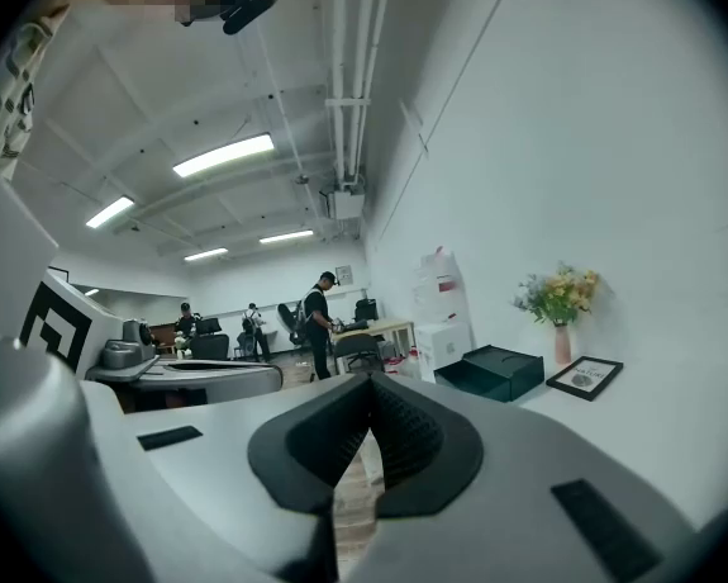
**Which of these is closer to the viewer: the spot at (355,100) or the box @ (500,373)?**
the box @ (500,373)

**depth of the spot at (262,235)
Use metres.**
4.088 metres

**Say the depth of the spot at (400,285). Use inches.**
102.3 inches

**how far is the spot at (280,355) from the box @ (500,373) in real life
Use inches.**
211.4 inches

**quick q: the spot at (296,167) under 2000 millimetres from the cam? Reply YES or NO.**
NO

